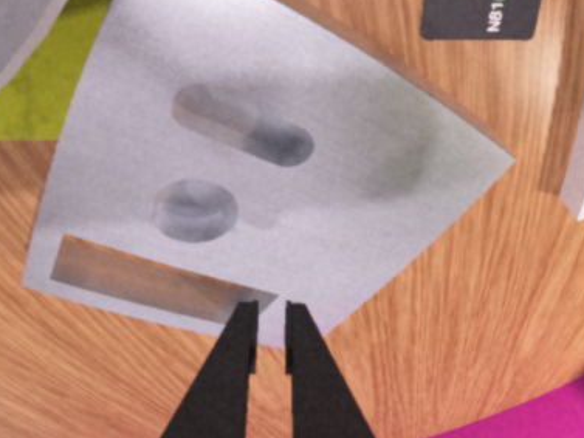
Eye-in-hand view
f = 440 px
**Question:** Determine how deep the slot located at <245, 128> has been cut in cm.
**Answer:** 1.1

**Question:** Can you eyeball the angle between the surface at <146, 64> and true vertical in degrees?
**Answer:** 90

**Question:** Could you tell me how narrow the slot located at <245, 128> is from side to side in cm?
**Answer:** 1.7

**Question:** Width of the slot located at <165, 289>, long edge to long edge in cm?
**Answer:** 3.3

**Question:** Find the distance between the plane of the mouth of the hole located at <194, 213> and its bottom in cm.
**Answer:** 1.4

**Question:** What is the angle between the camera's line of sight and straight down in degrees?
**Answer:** 46

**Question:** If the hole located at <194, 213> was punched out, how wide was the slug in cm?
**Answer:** 3.3

